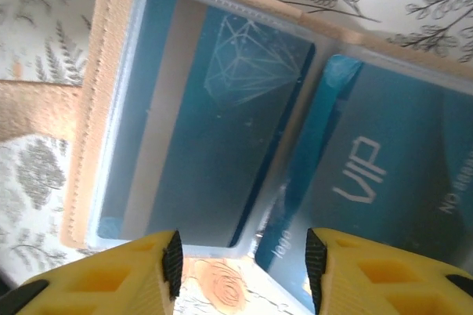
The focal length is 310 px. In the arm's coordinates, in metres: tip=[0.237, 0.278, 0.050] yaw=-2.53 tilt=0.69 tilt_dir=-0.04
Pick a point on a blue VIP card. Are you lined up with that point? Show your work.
Blue VIP card: pixel (389, 166)
Spot straight below the gripper: (278, 220)
Gap right in the picture ≈ 0.037 m
Gap up in the picture ≈ 0.024 m
Picture right, in the arm's axes = (cos(yaw), sin(yaw)) = (cos(-2.53), sin(-2.53)) = (-0.819, -0.574)
Picture up, in the arm's axes = (-sin(yaw), cos(yaw)) = (0.574, -0.819)
Move = gap right × picture right + gap up × picture up = 0.037 × (-0.819, -0.574) + 0.024 × (0.574, -0.819) = (-0.017, -0.041) m
Target = tip + move = (0.237, 0.278) + (-0.017, -0.041) = (0.220, 0.237) m
Length of the move = √((-0.017)² + (-0.041)²) = 0.044 m
Lined up (within 0.02 m)? 0.044 ≥ 0.02, so no
